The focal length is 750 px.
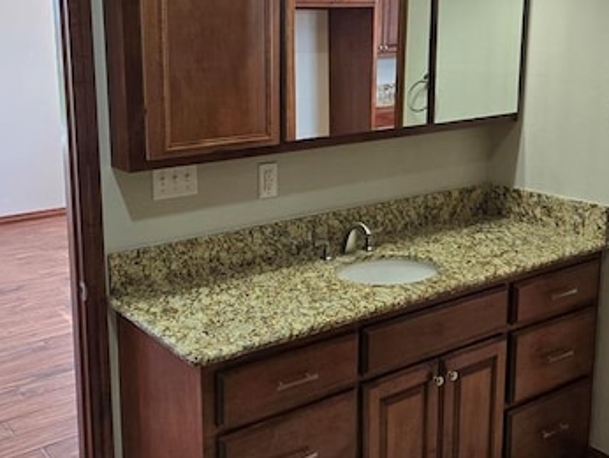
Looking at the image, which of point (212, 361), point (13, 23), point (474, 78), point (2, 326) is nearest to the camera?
point (212, 361)

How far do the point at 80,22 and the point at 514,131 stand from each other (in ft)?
5.70

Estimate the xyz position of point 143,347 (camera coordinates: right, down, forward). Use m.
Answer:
(-0.44, 0.32, 2.06)

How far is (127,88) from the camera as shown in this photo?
74.8 inches

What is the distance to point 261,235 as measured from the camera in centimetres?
242

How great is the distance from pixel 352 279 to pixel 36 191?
455cm

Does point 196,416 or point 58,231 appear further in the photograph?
point 58,231

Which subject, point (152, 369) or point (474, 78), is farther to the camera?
point (474, 78)

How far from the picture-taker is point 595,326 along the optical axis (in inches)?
111

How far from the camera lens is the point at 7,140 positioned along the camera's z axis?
6011 mm

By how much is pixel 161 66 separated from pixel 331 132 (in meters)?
0.63

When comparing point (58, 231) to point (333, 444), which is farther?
point (58, 231)

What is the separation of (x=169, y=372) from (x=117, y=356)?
0.32 meters

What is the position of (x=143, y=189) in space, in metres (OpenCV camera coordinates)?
(-0.47, -0.11, 2.14)

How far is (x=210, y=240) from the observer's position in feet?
7.56

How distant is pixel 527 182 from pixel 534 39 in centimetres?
53

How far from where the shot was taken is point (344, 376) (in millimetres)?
2087

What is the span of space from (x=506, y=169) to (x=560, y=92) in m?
0.39

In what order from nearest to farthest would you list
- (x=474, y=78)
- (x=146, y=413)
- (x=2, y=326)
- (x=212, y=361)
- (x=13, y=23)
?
(x=212, y=361), (x=146, y=413), (x=474, y=78), (x=2, y=326), (x=13, y=23)

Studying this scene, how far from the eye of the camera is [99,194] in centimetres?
205

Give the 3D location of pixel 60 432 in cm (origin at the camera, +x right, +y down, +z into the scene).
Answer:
(-100, 83, 308)

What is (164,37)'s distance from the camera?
6.33ft

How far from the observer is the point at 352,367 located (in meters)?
2.10
